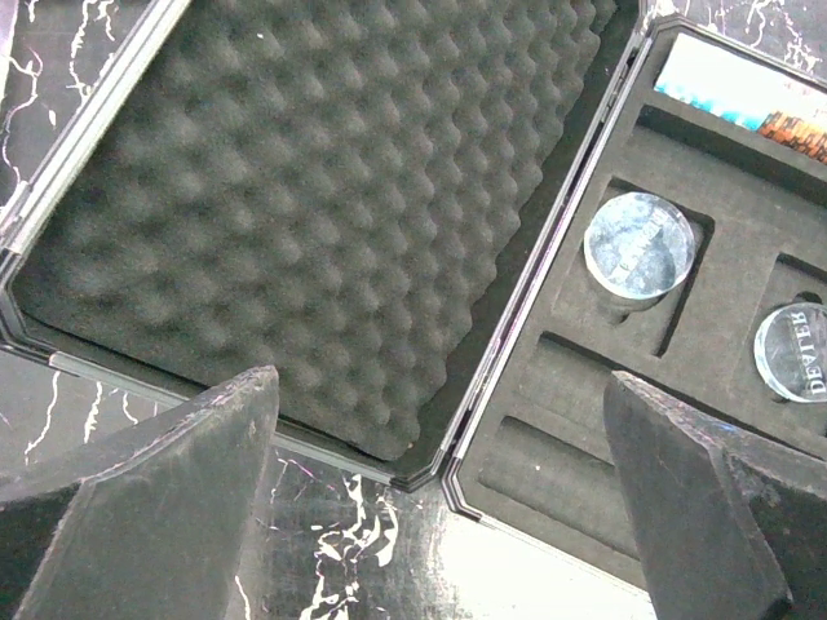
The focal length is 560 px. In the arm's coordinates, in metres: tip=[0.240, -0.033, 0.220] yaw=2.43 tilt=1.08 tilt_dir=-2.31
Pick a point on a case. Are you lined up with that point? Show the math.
Case: at (805, 235)
Spot straight below the gripper: (428, 406)
Gap right in the picture: about 0.235 m
Gap up in the picture: about 0.107 m
Picture right, in the arm's axes = (cos(yaw), sin(yaw)) = (cos(2.43), sin(2.43)) = (-0.757, 0.653)
Picture up, in the arm's axes = (-sin(yaw), cos(yaw)) = (-0.653, -0.757)
Move = gap right * picture right + gap up * picture up = 0.235 * (-0.757, 0.653) + 0.107 * (-0.653, -0.757) = (-0.248, 0.072) m
Target = tip + move = (0.240, -0.033) + (-0.248, 0.072) = (-0.008, 0.039) m
Distance to move = sqrt((-0.248)^2 + 0.072^2) = 0.258 m
Lined up (within 0.02 m)? 0.258 >= 0.02, so no
